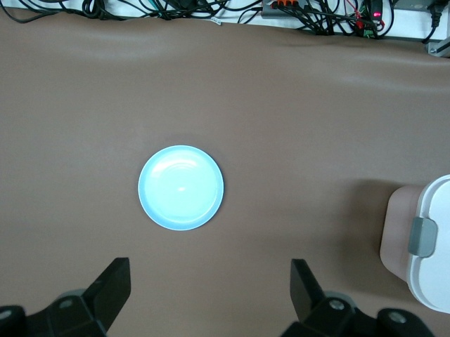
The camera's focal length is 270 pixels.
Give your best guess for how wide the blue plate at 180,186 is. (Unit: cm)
18.5 centimeters
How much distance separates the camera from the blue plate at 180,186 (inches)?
23.7 inches
